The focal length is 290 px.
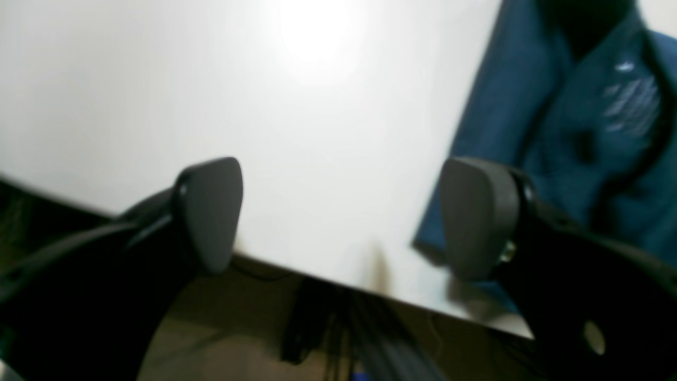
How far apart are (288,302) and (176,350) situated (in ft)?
1.273

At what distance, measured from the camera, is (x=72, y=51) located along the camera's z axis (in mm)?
153

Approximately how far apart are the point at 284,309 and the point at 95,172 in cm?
92.8

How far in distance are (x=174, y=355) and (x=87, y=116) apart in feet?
3.453

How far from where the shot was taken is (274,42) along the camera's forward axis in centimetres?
17.2

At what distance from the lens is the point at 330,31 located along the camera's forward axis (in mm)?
178

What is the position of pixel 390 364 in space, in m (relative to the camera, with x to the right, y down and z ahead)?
(0.052, 0.193, 0.323)

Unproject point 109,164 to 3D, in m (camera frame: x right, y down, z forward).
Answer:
(-0.131, -0.016, 0.159)

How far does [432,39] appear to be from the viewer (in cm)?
19.0

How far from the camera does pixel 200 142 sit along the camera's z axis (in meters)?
0.167

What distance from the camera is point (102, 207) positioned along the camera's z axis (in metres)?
0.160

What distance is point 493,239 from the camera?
69mm

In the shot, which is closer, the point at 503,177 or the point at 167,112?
the point at 503,177

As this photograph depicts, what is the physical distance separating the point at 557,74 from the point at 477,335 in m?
1.283

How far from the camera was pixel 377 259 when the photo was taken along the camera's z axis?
0.193m

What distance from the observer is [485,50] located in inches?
7.76

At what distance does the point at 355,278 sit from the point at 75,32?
8.45 inches

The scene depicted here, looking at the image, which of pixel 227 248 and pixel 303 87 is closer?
pixel 227 248

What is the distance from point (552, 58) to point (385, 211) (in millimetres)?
149

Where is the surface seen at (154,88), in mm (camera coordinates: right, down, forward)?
(-107, -60, 161)

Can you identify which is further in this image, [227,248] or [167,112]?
[167,112]
